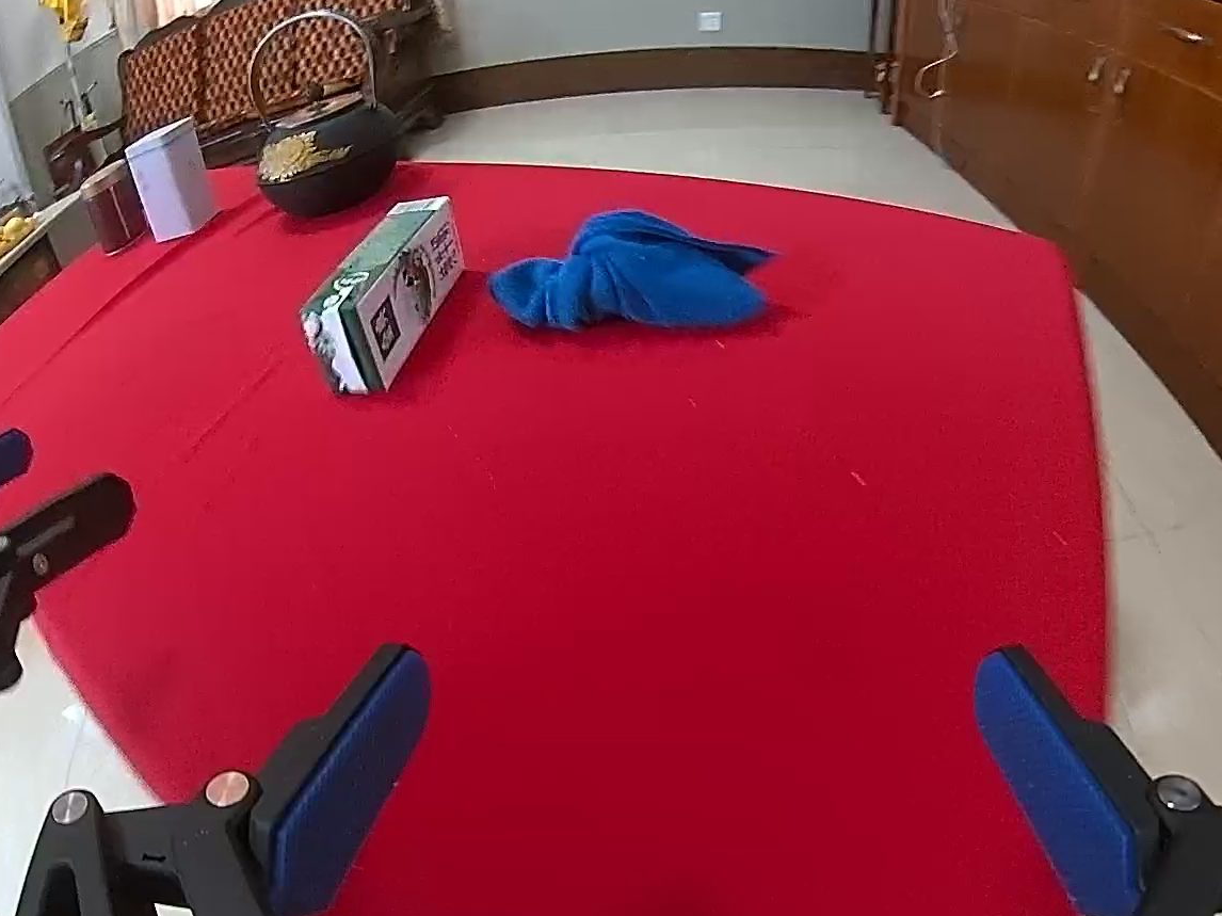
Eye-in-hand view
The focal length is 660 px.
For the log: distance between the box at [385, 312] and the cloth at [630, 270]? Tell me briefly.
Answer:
From the box to the cloth it is 0.128 metres.
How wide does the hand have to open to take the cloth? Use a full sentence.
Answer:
A grasp on the cloth requires a jaw opening of about 0.057 metres.
